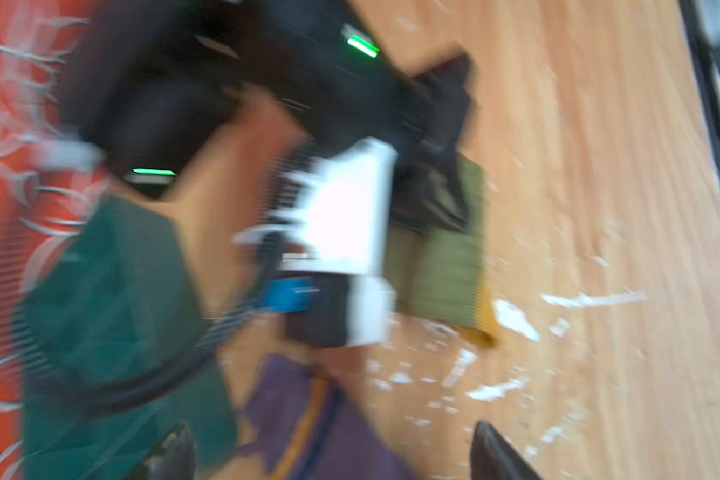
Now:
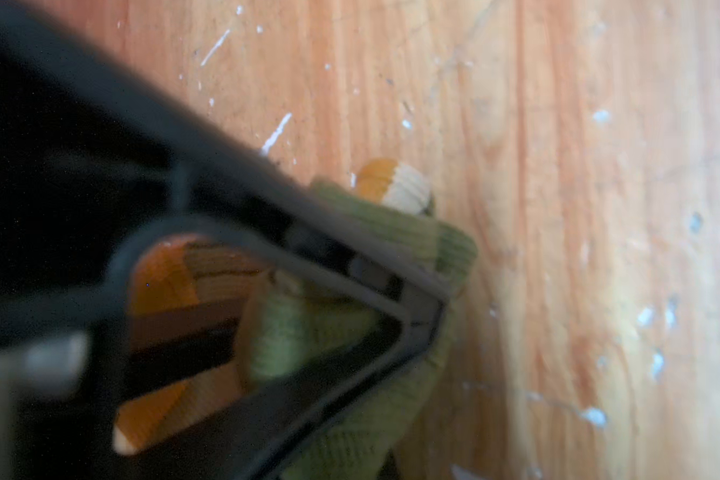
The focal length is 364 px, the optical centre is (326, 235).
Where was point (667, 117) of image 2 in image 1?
[615, 167]
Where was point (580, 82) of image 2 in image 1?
[587, 156]
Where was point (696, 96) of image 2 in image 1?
[622, 161]
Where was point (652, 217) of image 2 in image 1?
[613, 196]
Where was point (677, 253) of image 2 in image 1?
[621, 206]
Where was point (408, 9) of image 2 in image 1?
[519, 128]
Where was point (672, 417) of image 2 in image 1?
[625, 258]
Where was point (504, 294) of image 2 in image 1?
[563, 226]
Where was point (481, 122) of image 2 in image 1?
[551, 167]
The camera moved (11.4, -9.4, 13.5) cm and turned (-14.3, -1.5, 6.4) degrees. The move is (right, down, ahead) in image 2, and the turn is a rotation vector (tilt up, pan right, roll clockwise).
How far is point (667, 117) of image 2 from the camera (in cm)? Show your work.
Match in image 1: (615, 167)
Lens distortion: small, but non-square pixels can throw off triangulation
Depth ~ 7.1 cm
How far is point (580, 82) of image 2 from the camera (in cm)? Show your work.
Match in image 1: (587, 156)
Lens distortion: small, but non-square pixels can throw off triangulation
Depth ~ 7.9 cm
